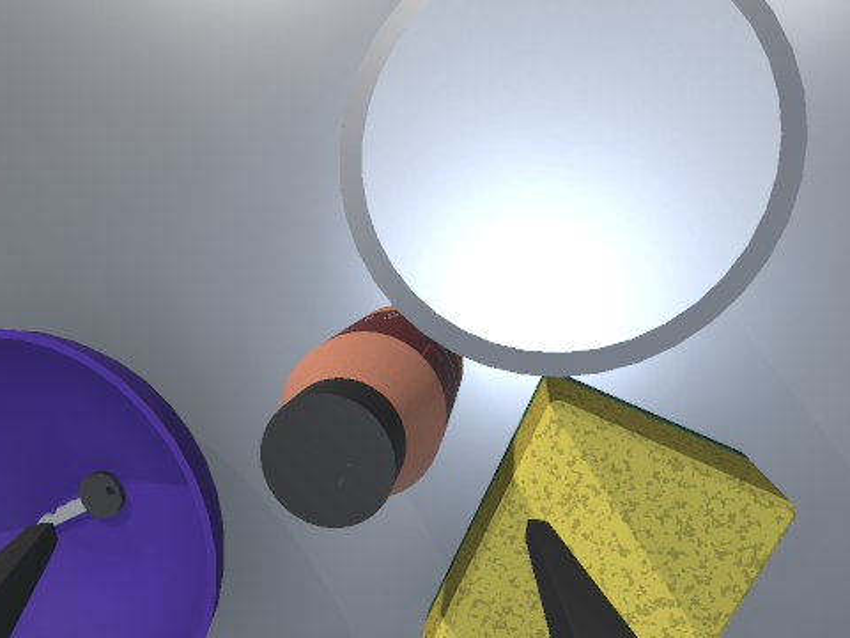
required lateral move for the bottle at x=360, y=420: right
axial distance tip to the bottle at x=360, y=420: 0.01m
sideways move to the bowl at x=20, y=459: left 0.13m
gripper-frame vertical shift to the bottle at x=360, y=420: up 0.02m
